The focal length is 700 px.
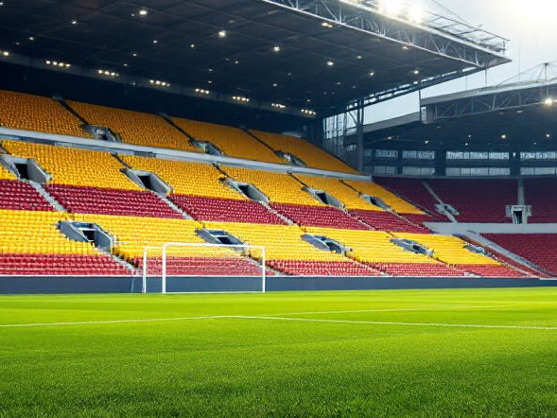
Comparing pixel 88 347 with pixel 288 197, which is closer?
pixel 88 347

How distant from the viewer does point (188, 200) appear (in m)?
32.8

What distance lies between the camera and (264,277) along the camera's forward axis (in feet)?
80.7

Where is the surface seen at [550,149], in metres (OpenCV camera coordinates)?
(19.94, -4.33, 50.66)

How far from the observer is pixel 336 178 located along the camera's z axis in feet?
145

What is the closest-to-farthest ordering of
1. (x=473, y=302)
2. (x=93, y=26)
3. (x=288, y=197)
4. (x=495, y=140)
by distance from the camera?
(x=473, y=302)
(x=93, y=26)
(x=288, y=197)
(x=495, y=140)

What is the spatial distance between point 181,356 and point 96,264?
62.6 feet

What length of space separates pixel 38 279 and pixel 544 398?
19.9 metres

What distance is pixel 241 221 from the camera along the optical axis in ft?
106

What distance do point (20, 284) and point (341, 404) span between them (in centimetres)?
1942

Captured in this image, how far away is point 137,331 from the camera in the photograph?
7.33m

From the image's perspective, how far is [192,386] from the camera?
356 centimetres

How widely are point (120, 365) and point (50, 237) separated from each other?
21201 mm

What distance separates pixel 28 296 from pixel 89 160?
15.2 m

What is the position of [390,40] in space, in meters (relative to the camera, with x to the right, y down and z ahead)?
(5.06, -7.62, 31.73)

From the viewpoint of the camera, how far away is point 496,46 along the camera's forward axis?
34315mm

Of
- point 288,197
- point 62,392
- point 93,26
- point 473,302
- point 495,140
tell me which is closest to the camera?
point 62,392

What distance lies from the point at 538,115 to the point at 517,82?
625cm

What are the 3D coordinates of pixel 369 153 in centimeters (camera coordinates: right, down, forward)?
(664, -402, 5108)

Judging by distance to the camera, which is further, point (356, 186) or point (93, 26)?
point (356, 186)

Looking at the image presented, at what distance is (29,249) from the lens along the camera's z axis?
2312 cm

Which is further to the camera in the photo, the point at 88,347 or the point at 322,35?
the point at 322,35

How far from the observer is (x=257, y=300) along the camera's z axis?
16329 mm
